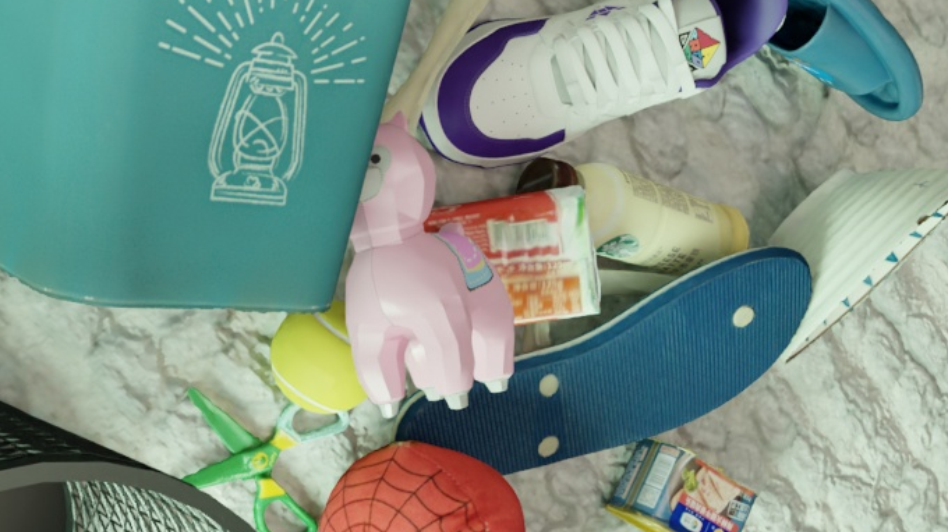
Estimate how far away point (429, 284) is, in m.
0.653
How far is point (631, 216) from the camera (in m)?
0.795
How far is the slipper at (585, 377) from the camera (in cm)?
82.0
